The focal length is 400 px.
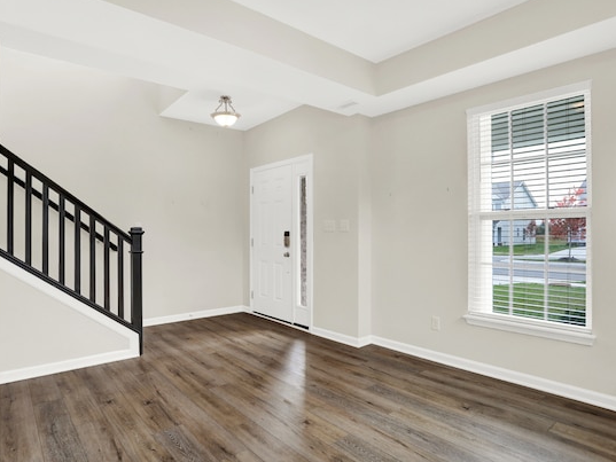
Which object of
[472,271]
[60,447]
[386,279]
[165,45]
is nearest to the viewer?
[60,447]

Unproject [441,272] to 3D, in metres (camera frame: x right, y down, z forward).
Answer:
(1.25, 0.39, 3.76)

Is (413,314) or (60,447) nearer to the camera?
(60,447)

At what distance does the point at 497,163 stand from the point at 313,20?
6.26ft

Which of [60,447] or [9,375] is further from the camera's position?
[9,375]

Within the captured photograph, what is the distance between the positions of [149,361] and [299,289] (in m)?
1.95

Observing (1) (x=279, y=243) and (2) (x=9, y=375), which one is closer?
(2) (x=9, y=375)

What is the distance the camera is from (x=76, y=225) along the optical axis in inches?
144

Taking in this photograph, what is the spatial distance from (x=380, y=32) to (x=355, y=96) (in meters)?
0.65

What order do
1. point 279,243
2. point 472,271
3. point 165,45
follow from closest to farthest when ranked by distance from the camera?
point 165,45 → point 472,271 → point 279,243

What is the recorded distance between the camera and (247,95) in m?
4.37

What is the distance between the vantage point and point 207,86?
13.3 feet

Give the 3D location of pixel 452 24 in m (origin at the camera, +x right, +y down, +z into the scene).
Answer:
(1.11, -1.58, 3.05)

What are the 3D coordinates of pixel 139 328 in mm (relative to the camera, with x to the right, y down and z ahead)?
(-1653, 955, 3928)

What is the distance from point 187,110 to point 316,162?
173 centimetres

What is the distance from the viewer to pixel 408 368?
361cm

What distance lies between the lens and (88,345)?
3626 millimetres

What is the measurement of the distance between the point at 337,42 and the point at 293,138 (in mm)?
1820

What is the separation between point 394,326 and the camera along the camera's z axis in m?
4.18

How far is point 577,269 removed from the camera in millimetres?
2967

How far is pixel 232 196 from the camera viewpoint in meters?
5.91

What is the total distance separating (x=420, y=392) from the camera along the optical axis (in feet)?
10.1

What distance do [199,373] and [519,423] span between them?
2.47 metres
